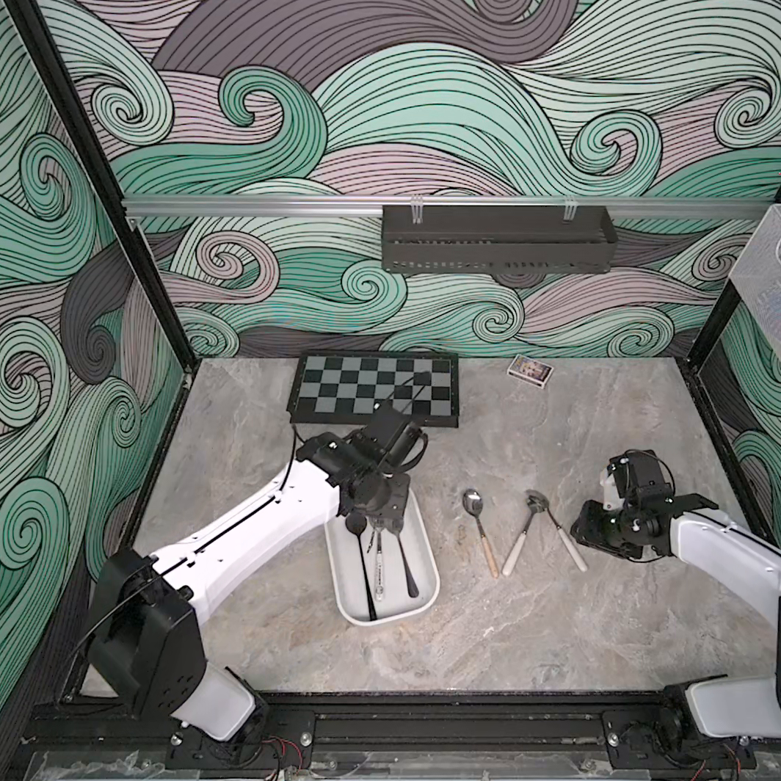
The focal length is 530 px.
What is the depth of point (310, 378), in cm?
115.2
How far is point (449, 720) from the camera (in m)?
0.772
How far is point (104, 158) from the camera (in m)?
0.914
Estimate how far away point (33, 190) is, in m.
0.787
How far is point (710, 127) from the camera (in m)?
0.883
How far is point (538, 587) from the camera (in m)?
0.895
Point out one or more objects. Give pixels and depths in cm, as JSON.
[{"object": "aluminium back rail", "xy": [450, 202], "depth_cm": 95.9}, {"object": "small card box", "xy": [536, 373], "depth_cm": 119.9}]
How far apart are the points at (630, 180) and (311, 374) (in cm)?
72.9
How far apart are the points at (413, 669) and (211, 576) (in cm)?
47.9
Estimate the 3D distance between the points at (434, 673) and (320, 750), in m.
0.189
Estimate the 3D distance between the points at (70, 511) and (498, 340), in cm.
90.2
